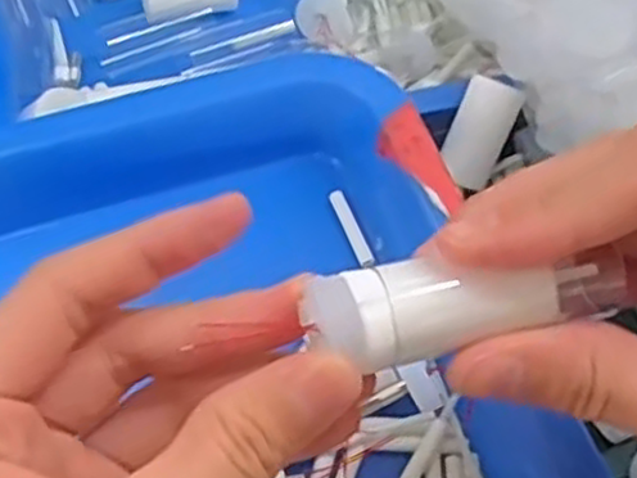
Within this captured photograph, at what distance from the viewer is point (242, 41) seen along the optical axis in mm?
387

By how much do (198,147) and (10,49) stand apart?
94mm

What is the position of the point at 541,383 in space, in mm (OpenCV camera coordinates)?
(43, 28, 175)

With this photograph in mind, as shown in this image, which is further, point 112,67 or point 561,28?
point 112,67

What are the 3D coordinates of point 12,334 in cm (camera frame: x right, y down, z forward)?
(-5.9, 1.8, 17.2)

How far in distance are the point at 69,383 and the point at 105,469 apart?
2.0 centimetres

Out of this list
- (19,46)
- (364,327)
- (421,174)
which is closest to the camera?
(364,327)

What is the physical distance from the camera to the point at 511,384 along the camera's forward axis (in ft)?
0.574

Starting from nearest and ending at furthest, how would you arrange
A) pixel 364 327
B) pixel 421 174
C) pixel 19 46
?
pixel 364 327
pixel 421 174
pixel 19 46

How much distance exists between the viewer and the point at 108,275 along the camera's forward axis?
0.179 m

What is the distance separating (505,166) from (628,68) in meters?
0.078

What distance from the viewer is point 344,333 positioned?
168mm

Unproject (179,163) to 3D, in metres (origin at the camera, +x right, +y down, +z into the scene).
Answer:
(-0.052, -0.028, 0.335)

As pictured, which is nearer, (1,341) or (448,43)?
(1,341)

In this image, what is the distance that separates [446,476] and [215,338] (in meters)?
0.111

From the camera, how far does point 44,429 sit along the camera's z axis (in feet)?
0.583

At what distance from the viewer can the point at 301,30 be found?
382 mm

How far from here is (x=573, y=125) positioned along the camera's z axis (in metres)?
0.310

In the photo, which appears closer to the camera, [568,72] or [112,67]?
[568,72]

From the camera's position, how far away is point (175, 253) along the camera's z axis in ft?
0.594

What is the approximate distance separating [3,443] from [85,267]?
0.121 feet

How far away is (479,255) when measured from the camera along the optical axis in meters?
0.168

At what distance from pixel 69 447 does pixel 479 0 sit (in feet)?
0.788
